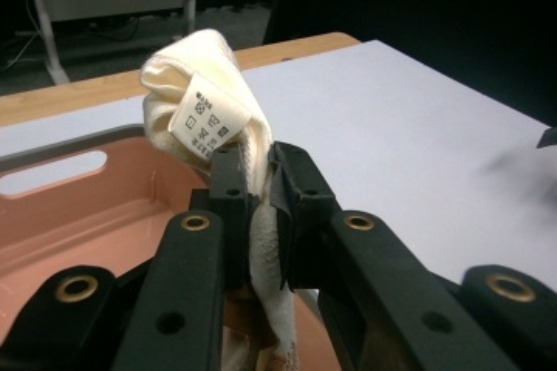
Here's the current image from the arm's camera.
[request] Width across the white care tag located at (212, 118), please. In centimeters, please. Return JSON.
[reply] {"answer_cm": 1.8}
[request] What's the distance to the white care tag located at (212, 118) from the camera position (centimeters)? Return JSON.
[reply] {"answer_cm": 10.2}
